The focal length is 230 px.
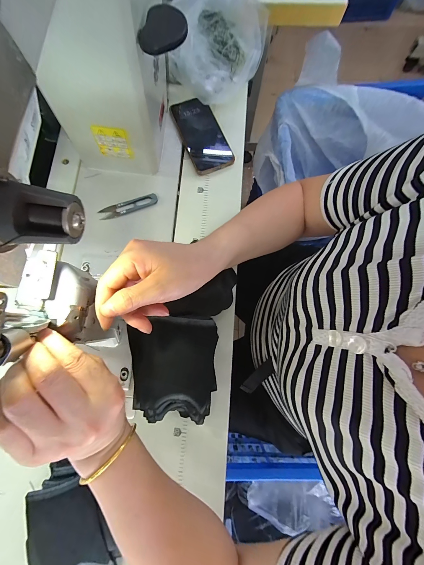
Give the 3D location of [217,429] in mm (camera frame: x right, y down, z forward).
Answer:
(5, 216, 352)

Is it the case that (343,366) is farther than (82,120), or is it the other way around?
(82,120)

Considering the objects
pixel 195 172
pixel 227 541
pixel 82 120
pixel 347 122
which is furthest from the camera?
pixel 347 122

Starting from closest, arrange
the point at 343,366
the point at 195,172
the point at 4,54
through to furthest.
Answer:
the point at 4,54 → the point at 343,366 → the point at 195,172

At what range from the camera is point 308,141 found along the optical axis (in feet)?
2.374

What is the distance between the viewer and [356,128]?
71.7cm

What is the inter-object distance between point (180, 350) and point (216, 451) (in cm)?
16.1

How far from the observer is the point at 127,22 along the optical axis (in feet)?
0.635

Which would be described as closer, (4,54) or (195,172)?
(4,54)

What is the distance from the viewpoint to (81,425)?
158 mm

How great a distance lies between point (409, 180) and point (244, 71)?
419mm

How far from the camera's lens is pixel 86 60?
8.59 inches

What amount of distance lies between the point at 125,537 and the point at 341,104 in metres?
1.016

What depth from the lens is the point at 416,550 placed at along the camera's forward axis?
0.523 ft

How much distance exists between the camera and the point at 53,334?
0.601 feet

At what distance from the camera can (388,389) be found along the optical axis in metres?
0.188

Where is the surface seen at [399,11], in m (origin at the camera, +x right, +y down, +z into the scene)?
(1.369, -2.005, 1.712)

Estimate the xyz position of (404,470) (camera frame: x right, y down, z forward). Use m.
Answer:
(0.128, 0.126, 0.169)

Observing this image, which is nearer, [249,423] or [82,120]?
[82,120]

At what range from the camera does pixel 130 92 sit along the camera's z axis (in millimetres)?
257

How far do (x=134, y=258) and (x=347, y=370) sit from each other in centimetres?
21.2

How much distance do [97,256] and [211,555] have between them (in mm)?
385

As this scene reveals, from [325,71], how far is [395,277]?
0.726 metres
